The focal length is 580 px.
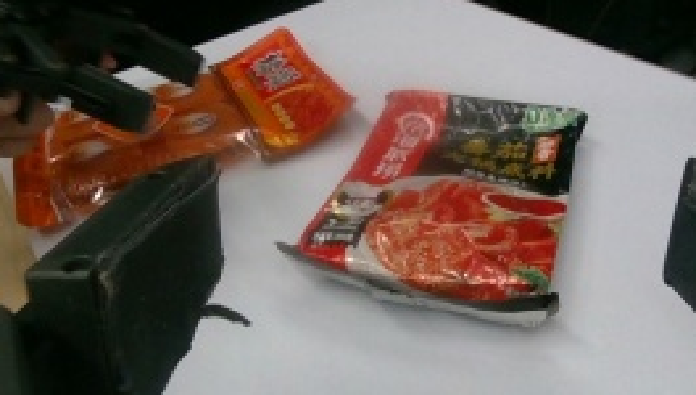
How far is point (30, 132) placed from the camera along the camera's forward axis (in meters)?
0.363

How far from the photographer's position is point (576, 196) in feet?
1.232

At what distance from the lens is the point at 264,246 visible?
1.240ft

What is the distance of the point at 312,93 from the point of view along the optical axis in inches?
19.55

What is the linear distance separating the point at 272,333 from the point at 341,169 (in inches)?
5.83

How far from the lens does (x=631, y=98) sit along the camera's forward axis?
18.03 inches

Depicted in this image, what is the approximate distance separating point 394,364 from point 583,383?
0.305 feet

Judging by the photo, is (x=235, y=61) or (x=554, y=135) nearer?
(x=554, y=135)

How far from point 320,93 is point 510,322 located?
0.274 m

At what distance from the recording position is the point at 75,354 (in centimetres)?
6.9

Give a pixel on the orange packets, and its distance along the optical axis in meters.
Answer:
(172, 119), 0.474 meters

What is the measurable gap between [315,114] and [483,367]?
0.255m

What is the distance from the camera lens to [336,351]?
1.012 feet

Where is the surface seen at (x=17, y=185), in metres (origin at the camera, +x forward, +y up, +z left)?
(0.419, 0.009, 0.233)

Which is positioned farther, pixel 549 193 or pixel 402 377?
pixel 549 193

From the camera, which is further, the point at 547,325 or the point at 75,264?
the point at 547,325

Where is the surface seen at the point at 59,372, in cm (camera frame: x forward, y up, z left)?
(7.0, -2.0, 3.3)

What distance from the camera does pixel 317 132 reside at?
452 millimetres
